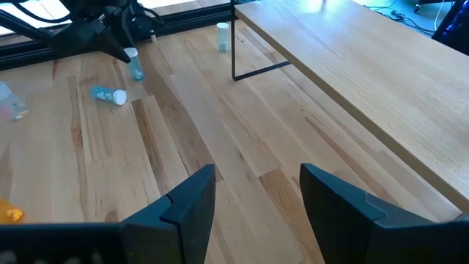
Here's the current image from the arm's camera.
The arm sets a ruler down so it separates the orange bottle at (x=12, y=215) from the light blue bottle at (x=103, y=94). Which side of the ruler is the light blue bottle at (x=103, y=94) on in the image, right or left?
Right
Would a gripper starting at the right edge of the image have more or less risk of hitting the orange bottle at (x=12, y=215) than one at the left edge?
Less
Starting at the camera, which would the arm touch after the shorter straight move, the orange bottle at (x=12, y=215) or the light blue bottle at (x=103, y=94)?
The orange bottle
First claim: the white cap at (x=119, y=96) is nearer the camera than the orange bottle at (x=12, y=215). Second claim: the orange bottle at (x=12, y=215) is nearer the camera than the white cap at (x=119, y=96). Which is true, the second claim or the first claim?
The second claim
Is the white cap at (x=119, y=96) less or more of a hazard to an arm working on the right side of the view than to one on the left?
Less
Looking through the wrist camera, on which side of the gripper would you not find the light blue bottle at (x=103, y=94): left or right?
Right
